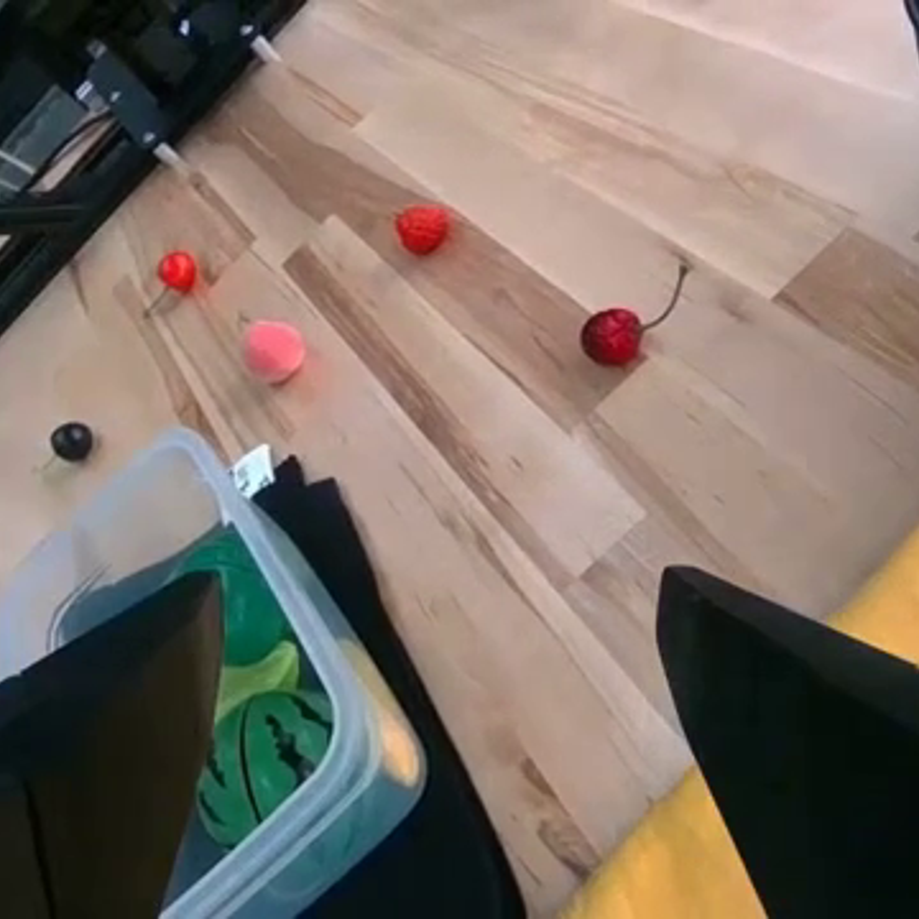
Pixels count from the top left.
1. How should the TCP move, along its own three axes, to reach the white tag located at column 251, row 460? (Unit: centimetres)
8 cm to the left, 9 cm down, 30 cm forward.
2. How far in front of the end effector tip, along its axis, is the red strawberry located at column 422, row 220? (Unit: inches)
13 in.
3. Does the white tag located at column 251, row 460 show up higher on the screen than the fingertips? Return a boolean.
True.
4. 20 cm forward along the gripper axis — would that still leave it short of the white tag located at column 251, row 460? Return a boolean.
True
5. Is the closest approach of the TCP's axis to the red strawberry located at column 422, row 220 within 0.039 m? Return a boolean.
True
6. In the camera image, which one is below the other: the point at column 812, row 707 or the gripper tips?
The point at column 812, row 707.
